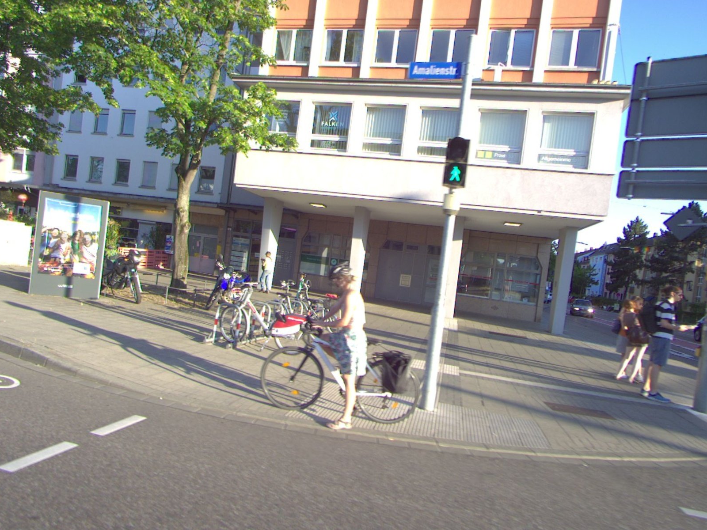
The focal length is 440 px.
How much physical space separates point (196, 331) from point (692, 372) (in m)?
12.7

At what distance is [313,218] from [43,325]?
1755cm

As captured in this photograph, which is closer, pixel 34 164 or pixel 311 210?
pixel 311 210

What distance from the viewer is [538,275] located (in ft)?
74.7

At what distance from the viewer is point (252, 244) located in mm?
24727

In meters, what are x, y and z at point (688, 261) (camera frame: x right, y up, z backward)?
(51.30, 0.54, -67.21)

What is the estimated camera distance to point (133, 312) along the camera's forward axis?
9420 mm

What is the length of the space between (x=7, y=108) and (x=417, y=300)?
1800 centimetres

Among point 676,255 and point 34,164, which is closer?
point 34,164

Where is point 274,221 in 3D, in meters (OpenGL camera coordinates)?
(-3.57, 1.90, -19.71)

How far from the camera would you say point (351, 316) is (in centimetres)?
430

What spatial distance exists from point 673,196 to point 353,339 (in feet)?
23.4

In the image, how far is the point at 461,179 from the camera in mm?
4915

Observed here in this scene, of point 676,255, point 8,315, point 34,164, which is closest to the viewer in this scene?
point 8,315

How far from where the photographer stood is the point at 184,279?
13.7 meters

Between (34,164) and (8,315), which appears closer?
(8,315)

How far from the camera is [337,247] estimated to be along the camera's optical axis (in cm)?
2431

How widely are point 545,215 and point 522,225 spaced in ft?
10.2

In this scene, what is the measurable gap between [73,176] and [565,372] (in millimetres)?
32240

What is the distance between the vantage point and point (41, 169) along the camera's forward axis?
92.6 feet

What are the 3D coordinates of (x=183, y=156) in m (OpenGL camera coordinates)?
(-4.96, 3.06, -12.80)

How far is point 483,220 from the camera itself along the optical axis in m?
17.9

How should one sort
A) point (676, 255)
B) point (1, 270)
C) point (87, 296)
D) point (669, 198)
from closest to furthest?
1. point (669, 198)
2. point (87, 296)
3. point (1, 270)
4. point (676, 255)
